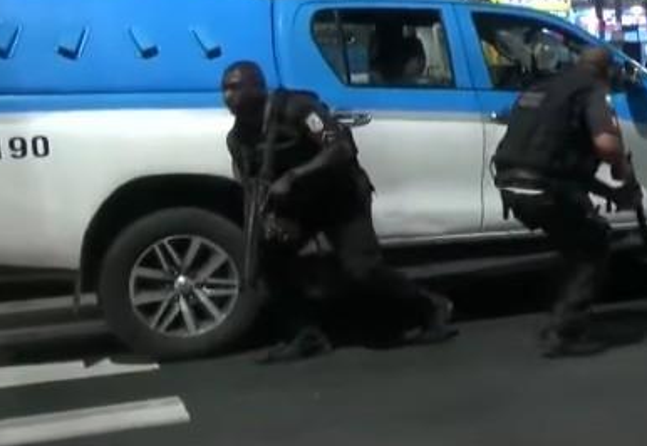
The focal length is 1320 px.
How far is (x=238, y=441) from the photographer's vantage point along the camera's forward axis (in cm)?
573

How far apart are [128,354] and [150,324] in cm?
49

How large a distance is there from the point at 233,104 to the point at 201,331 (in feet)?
4.36

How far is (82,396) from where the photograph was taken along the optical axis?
6.71 meters

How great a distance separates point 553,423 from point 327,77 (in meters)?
2.55

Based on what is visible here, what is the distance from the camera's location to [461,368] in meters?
6.79

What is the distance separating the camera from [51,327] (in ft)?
28.0

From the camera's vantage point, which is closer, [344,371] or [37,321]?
[344,371]

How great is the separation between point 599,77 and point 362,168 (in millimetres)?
1375

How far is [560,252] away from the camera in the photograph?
687 cm

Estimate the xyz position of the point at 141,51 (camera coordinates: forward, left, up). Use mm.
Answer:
(7117, 971, 919)

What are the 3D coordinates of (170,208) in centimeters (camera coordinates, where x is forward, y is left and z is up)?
(714, 82, 8)

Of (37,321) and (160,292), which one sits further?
(37,321)

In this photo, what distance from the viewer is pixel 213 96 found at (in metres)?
7.17

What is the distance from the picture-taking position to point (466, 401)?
20.2 feet

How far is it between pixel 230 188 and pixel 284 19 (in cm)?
100

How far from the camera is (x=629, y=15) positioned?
4877cm

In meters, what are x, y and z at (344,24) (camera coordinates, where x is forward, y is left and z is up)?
(7.52, -0.12, 1.13)

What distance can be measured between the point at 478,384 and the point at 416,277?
2233mm

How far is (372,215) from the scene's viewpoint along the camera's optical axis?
24.2ft
